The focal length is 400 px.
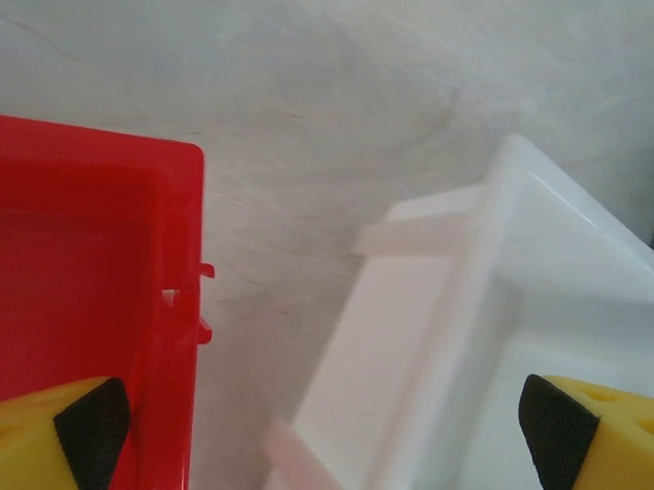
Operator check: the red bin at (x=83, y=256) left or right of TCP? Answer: Pretty sure it's left.
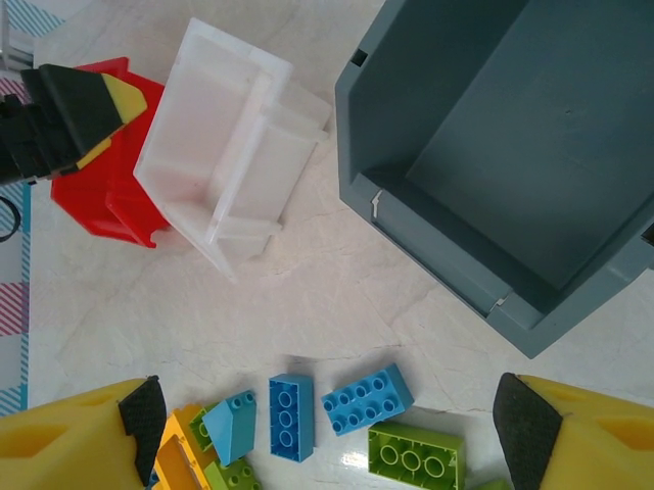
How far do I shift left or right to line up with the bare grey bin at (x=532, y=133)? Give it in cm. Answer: Probably 13.0 centimetres right.
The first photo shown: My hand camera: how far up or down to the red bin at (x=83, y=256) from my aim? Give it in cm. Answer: Estimate: 0.7 centimetres up.
